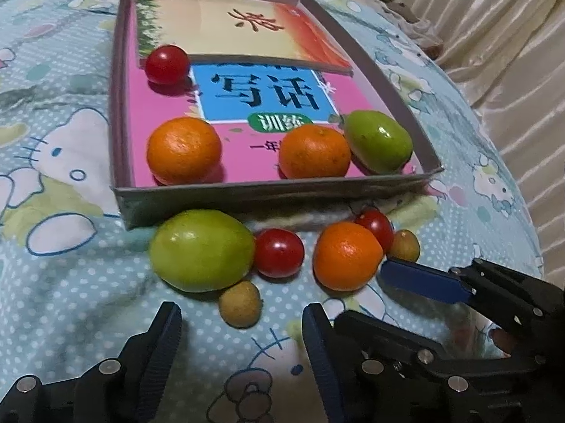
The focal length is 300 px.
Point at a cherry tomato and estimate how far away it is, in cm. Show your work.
Location: (278, 257)
Opposite edges: (277, 278), (282, 229)
Size in the image = sqrt((282 - 277)^2 + (278 - 229)^2) = 49 px
Physical size: about 2.5 cm
Distance = focal length * physical size / size in the image = 300 * 2.5 / 49 = 15.3 cm
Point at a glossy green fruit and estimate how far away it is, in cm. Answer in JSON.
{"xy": [201, 250], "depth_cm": 12.5}
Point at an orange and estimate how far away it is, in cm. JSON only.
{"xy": [347, 257], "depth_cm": 15.3}
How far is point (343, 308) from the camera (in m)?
0.17
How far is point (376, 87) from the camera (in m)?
0.23
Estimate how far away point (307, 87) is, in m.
0.23
